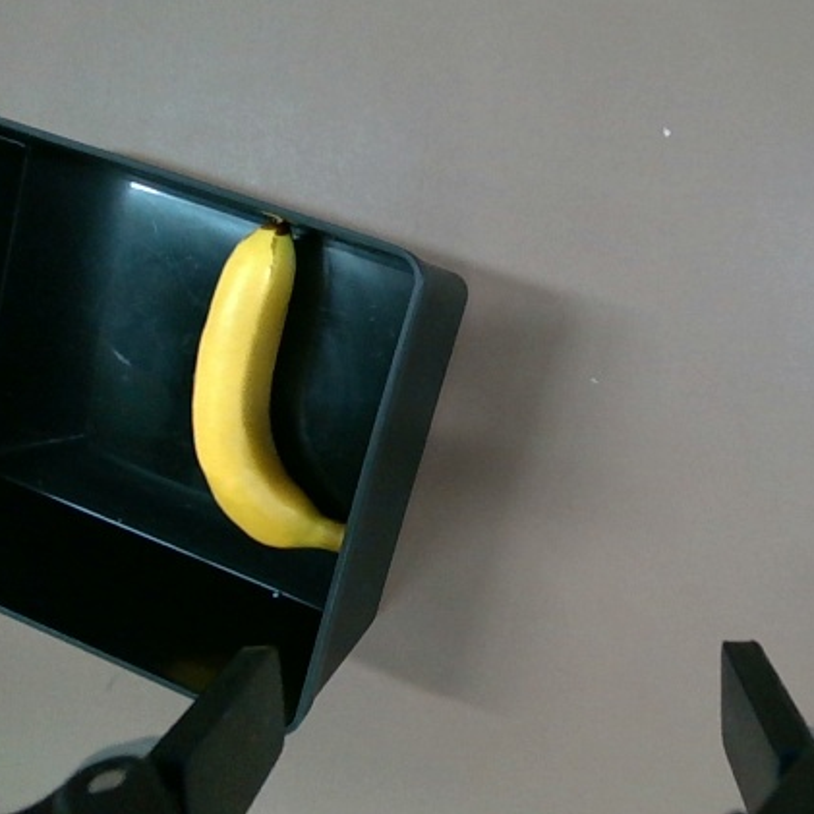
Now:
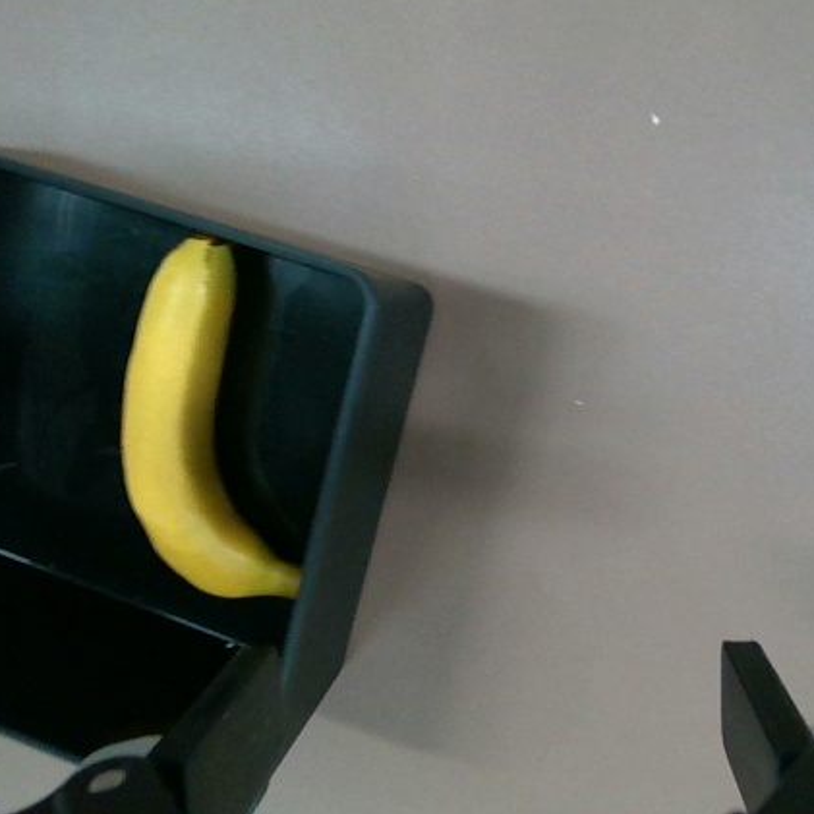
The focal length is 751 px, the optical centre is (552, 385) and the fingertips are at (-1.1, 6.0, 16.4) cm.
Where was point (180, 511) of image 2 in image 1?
[240, 467]
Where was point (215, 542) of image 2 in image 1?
[268, 496]
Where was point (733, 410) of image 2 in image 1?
[732, 391]
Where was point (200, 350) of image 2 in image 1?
[263, 326]
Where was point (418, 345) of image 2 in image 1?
[454, 325]
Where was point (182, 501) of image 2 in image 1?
[242, 458]
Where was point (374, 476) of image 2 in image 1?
[411, 439]
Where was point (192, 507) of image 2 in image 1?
[250, 464]
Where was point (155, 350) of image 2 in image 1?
[224, 325]
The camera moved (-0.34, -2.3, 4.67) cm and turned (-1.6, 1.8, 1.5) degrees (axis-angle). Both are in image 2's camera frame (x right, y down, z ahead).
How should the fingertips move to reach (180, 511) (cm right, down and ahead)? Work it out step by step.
Match in image 1: (240, 467)
Lens distortion: small
With the camera's turn undone = (240, 467) rotated by (1.6, -1.8, -1.5) degrees = (215, 455)
Disparity in y = 455 - 511 = -56 px
Pixels from centre = 455 - 385 = 70 px
Depth = (focal length * move down - pixels from centre * move ahead) / disparity = (751 * (-2.3) - 70 * 4.67) / (-56) = (-1727.3 - 326.9) / (-56) = -2054.2 / (-56) = 36.7 cm
Right of the camera: about -18.4 cm
Down from the camera: about 6.2 cm
Offset = (right, down, depth) - fingertips = (-18.4, 6.2, 36.7) - (-1.1, 6.0, 16.4) = (-17.3, 0.2, 20.3) cm
Would the fingertips close on that exact spot? no
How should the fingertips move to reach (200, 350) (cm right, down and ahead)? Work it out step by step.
Match in image 1: (263, 326)
Lens distortion: small
With the camera's turn undone = (263, 326) rotated by (1.6, -1.8, -1.5) degrees = (233, 312)
Disparity in y = 312 - 350 = -38 px
Pixels from centre = 312 - 385 = -73 px
Depth = (focal length * move down - pixels from centre * move ahead) / disparity = (751 * (-2.3) - (-73) * 4.67) / (-38) = (-1727.3 - (-340.91)) / (-38) = -1386.39 / (-38) = 36.5 cm
Right of the camera = (x - centre x) * depth / focal length = (200 - 552) * 36.5 / 751 = -17.1 cm
Down from the camera = (y - centre y) * depth / focal length = (350 - 385) * 36.5 / 751 = -1.7 cm
Offset = (right, down, depth) - fingertips = (-17.1, -1.7, 36.5) - (-1.1, 6.0, 16.4) = (-16.0, -7.7, 20.1) cm
Would the fingertips close on that exact spot? no
